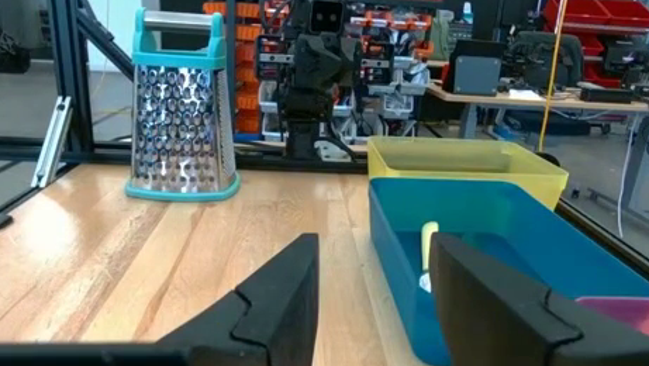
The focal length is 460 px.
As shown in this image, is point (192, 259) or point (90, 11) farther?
point (90, 11)

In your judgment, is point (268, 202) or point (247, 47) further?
point (247, 47)

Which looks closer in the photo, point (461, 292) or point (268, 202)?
point (461, 292)

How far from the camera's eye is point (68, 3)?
0.647 metres

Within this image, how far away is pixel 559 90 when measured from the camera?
2.628 metres

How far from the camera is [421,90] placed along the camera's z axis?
2.306m

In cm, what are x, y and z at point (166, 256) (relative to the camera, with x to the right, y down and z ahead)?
(-16.2, 7.6, 47.6)

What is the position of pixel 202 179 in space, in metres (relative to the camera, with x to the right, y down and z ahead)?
(-0.162, -0.005, 0.612)

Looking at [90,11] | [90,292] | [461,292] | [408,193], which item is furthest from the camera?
[90,11]

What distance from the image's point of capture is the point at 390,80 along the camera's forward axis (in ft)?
7.486

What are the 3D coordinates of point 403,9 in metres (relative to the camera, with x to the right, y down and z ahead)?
(0.400, -0.881, 2.302)

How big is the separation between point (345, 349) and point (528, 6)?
17.159ft

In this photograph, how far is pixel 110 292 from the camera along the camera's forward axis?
0.411 metres

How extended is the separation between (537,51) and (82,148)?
8.362 ft

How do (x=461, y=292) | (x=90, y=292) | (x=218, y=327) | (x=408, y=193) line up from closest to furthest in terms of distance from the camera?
(x=218, y=327) → (x=461, y=292) → (x=90, y=292) → (x=408, y=193)

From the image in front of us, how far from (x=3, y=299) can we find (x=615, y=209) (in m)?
3.408

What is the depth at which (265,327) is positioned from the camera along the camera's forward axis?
63 mm

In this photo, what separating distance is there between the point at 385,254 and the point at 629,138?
3060 mm

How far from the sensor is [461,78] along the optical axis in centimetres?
229.2

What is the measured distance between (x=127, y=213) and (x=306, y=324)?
20.95 inches

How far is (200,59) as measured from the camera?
0.575 m

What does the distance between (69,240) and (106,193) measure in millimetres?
133

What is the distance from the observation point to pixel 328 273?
46.6cm
